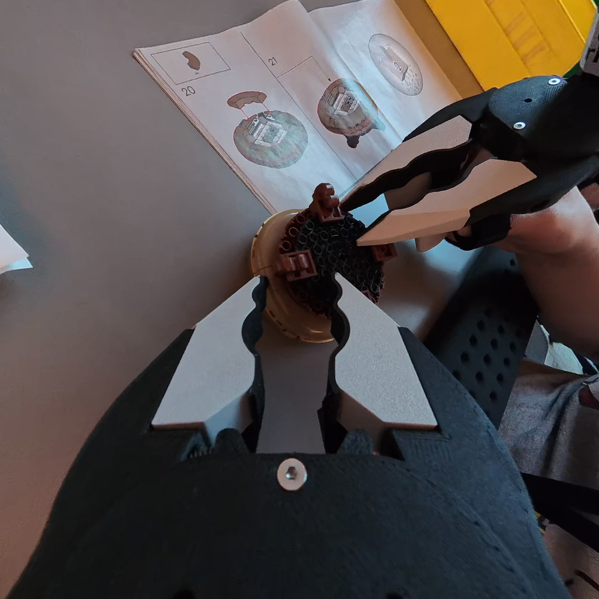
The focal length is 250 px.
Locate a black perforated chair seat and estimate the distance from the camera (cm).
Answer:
(486, 340), 23.9 cm

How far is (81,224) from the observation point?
145 millimetres

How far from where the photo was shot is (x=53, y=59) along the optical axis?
0.16 meters

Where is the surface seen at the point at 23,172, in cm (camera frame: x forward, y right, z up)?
(13.9, -15.3, 7.0)

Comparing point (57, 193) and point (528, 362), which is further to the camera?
point (528, 362)

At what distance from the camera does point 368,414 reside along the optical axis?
65mm

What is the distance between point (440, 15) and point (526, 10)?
0.385 ft

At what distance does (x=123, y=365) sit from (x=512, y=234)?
0.909 feet

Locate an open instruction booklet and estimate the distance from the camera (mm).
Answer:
[291,81], 235 mm

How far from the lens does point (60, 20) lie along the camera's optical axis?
0.540 feet

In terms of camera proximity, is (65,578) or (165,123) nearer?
(65,578)

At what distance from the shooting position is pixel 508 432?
0.25 metres

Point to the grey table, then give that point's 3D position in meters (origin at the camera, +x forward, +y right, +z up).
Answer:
(97, 194), at (0.152, -0.122, 0.063)

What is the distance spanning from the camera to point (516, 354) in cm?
25.5

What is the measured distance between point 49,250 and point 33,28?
0.485 feet

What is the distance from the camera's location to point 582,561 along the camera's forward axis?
17.6 cm

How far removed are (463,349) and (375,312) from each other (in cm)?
17.2

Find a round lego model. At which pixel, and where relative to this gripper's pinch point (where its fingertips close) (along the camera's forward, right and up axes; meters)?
[327,246], offset (0.005, 0.018, 0.019)

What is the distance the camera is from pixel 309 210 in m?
0.16

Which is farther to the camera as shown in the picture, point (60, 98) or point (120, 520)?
point (60, 98)

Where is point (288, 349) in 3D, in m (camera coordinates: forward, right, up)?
(0.179, -0.008, -0.036)
